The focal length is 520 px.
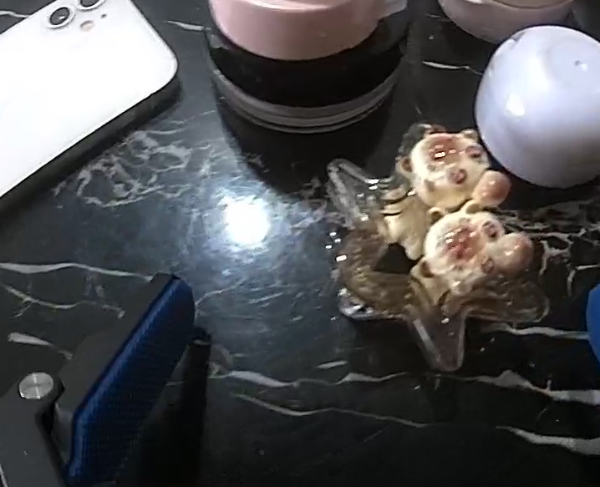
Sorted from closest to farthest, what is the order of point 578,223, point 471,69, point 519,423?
point 519,423 < point 578,223 < point 471,69

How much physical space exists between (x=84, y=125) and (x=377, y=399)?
0.119 metres

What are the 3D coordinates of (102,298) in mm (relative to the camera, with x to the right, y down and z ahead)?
(-57, 18, 140)

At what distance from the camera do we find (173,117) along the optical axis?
0.531 feet

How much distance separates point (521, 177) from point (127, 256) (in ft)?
0.393

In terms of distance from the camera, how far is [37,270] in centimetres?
14.3

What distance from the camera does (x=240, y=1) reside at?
112 millimetres

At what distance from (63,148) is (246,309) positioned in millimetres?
76

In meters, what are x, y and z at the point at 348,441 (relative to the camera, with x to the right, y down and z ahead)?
(0.010, 0.052, 0.126)

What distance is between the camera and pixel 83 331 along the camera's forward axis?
0.137 metres

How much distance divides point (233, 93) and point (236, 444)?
100 mm

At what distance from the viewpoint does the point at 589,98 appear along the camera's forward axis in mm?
122

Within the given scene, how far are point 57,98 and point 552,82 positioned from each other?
0.157m

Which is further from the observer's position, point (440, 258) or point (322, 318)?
point (322, 318)

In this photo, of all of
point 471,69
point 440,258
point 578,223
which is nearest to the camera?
point 440,258

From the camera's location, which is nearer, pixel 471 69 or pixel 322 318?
pixel 322 318

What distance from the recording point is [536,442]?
123 mm

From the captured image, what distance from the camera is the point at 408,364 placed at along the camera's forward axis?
13.3 cm

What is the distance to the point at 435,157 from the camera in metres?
0.107

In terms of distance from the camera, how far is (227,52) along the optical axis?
13.5 centimetres

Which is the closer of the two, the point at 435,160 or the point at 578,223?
the point at 435,160

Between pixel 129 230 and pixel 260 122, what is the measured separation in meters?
0.053

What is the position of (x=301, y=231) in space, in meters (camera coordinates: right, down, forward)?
(0.000, -0.003, 0.147)
